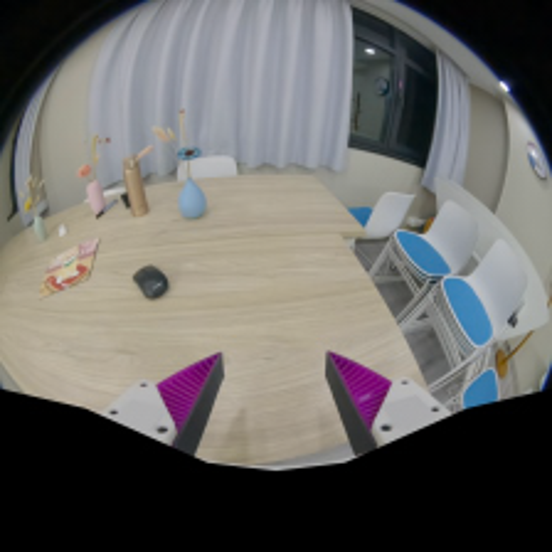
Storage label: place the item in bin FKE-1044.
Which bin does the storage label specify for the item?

Bin FKE-1044.

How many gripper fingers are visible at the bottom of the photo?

There are two gripper fingers visible.

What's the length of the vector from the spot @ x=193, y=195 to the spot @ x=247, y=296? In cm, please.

Around 34.5 centimetres.

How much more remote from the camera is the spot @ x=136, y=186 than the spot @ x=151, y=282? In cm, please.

Just about 15.9 centimetres.

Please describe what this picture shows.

The picture shows a fisheye view of a room in which a two-fingered gripper faces a light wooden table holding several vases and small items, with white chairs to the right and pale curtains behind.

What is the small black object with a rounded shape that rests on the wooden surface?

A computer mouse.

